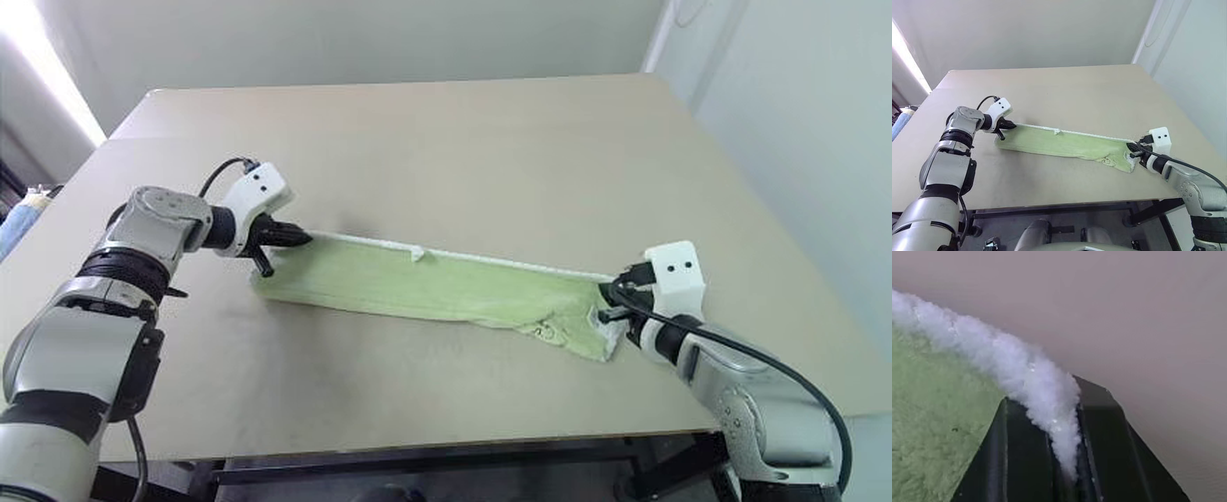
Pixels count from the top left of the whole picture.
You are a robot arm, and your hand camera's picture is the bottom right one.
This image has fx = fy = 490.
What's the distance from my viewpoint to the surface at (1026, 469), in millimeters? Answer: The surface at (1026, 469) sits about 65 millimeters away.
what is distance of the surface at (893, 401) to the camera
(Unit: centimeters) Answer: That's 9.3 centimeters.
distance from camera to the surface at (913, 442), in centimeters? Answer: 9.0 centimeters, roughly.
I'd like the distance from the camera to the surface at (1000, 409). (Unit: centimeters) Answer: I'd estimate 7.7 centimeters.
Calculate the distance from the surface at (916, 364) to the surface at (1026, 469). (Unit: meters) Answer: That's roughly 0.041 meters.
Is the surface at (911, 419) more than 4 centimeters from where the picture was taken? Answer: yes
